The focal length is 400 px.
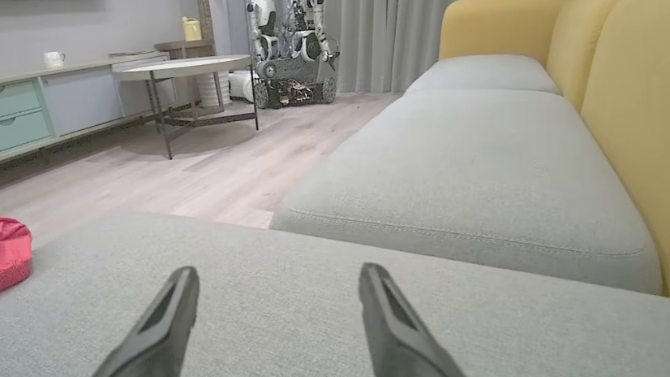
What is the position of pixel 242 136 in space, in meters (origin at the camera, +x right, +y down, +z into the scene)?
(-0.587, -0.324, 2.531)

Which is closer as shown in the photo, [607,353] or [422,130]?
[607,353]

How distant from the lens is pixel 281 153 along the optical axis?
7.062ft

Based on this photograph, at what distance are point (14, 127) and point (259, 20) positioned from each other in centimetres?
230.6

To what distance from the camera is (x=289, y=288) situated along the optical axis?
0.376 metres

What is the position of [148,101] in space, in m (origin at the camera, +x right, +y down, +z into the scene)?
(-1.279, -0.602, 2.696)

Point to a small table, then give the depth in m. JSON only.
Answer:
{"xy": [182, 71], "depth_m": 2.064}

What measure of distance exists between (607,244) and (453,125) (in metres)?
0.511

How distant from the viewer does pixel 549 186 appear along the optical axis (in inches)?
26.28

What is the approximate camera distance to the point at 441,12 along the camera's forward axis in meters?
3.520

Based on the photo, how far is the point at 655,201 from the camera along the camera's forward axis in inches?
25.72

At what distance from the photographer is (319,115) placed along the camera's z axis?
2988mm

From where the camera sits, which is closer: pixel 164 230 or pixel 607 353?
pixel 607 353

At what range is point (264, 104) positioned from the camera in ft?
11.257

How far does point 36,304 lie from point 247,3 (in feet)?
12.292

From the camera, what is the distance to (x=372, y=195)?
671 mm

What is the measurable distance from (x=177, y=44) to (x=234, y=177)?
5.223 feet

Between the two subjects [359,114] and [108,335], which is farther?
[359,114]
